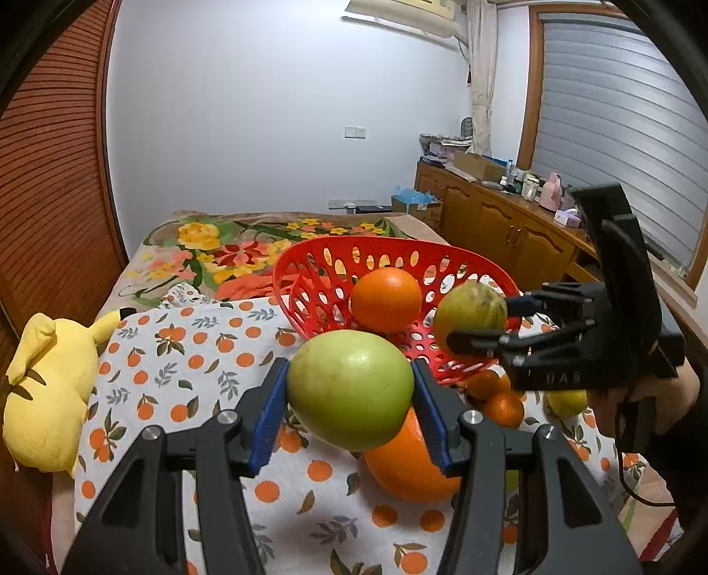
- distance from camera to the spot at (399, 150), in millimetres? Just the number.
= 2032
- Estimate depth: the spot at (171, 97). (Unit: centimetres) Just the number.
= 120.1
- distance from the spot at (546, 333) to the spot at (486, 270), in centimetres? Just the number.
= 17.5
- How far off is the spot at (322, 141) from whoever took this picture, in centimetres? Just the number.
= 182.5
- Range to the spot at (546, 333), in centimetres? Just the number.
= 13.3
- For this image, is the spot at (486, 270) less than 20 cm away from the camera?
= no
